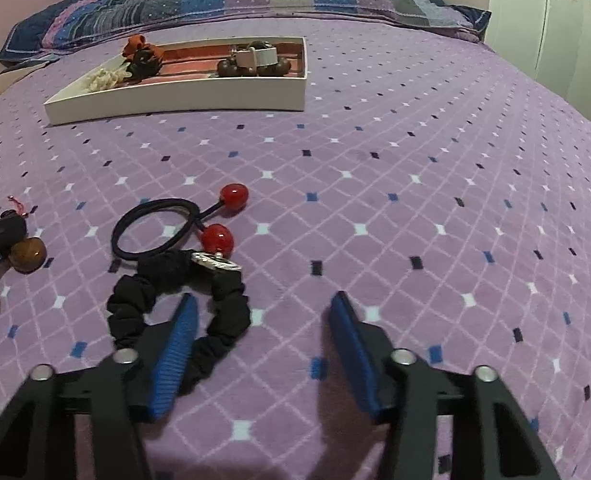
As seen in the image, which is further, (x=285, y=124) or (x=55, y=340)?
(x=285, y=124)

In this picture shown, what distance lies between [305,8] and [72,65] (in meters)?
0.787

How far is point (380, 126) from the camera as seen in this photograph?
25.4cm

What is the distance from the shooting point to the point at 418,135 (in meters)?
0.247

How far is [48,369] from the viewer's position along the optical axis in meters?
0.056

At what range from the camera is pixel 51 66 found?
59.3 centimetres

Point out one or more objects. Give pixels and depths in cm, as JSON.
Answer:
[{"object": "black fabric scrunchie", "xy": [230, 310], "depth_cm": 10.8}, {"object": "brown polished bead", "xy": [28, 252], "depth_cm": 12.4}]

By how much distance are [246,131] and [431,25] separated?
1.174 m

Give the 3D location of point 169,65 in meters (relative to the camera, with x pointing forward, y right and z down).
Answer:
(0.396, -0.201, -0.289)

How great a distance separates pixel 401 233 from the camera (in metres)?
0.159

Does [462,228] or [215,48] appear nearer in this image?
[462,228]

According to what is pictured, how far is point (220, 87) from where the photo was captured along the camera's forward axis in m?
0.249

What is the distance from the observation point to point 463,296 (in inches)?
5.20

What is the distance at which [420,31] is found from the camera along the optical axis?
2.827 feet

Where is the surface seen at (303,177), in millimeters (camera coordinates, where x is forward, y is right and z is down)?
(190, 6, -40)

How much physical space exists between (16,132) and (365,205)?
0.467 meters

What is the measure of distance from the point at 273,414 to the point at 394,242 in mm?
105
